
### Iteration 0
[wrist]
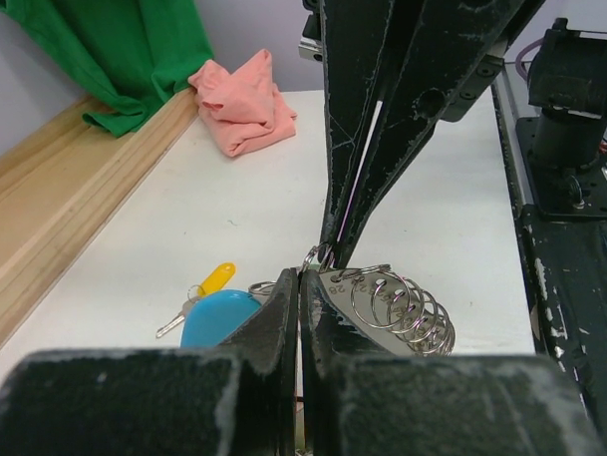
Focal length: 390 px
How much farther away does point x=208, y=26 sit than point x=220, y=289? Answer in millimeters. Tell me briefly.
by 334mm

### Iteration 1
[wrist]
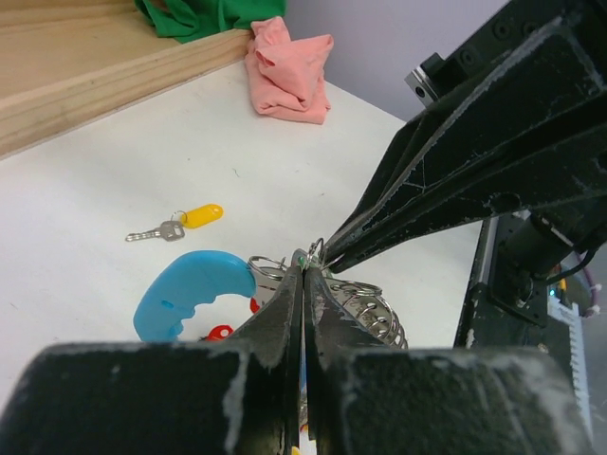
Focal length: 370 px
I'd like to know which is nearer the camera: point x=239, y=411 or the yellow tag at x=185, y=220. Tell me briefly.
Going with point x=239, y=411.
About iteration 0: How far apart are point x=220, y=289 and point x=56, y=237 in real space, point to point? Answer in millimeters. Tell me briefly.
Best guess: 204mm.
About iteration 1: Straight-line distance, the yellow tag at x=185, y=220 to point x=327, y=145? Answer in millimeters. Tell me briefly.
Estimated: 263mm.
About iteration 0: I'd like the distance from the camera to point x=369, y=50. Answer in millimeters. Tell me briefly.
106mm, roughly.
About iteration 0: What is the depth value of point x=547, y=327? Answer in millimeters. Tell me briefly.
Depth: 301mm.
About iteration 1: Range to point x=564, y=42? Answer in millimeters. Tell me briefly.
Maybe 87mm.
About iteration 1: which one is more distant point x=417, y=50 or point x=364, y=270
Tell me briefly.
It's point x=417, y=50.
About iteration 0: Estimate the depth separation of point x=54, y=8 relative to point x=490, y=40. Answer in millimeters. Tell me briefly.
Looks like 482mm.
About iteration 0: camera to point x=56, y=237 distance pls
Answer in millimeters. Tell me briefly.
Looks like 432mm.
